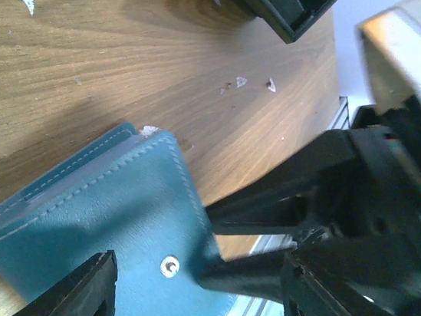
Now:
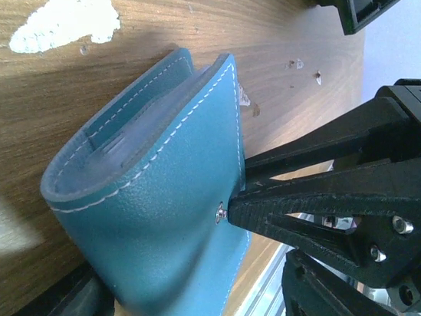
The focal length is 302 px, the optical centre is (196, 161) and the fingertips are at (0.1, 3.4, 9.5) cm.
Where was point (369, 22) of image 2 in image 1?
[307, 28]
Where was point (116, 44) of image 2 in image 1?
out of view
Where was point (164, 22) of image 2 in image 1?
[46, 105]
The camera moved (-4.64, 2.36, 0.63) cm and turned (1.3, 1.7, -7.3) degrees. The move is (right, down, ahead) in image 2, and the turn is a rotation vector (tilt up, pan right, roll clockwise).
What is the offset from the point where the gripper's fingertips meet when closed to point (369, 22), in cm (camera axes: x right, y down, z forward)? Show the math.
In image 1: (307, 28)
Lens distortion: small
Corrected for the turn = (307, 28) rotated by (-1.3, -1.7, 7.3) degrees = (311, 52)
Disparity in x = 311 - 369 = -58 px
Pixels from centre = 311 - 196 = 115 px
Depth = (focal length × move right - pixels from centre × move ahead) / disparity = (302 × (-4.64) - 115 × 0.63) / (-58) = (-1401.28 - 72.45) / (-58) = -1473.73 / (-58) = 25.4 cm
Right of the camera ≈ 14.8 cm
Down from the camera ≈ -11.8 cm
From the fingertips = (right, down, depth) - fingertips = (14.8, -11.8, 25.4) - (0.1, 3.4, 9.5) = (14.7, -15.2, 15.9) cm
Between the fingers? no
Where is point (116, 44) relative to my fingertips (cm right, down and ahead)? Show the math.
In image 1: out of view, so can't triangulate
Depth by eye ≈ 9.1 cm
Right of the camera = (x - centre x) × depth / focal length = (116 - 196) × 9.1 / 302 = -2.4 cm
Down from the camera = (y - centre y) × depth / focal length = (44 - 161) × 9.1 / 302 = -3.5 cm
From the fingertips = (right, down, depth) - fingertips = (-2.4, -3.5, 9.1) - (0.1, 3.4, 9.5) = (-2.5, -6.9, -0.4) cm
Between the fingers? no
